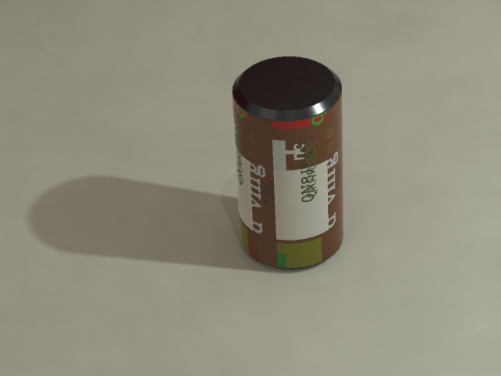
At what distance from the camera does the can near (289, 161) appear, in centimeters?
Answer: 104.3 cm
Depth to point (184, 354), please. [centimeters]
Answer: 104.2 cm
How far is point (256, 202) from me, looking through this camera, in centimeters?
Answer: 107.2 cm
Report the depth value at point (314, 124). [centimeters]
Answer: 103.1 cm
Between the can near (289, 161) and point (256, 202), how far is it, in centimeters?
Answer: 4.2 cm
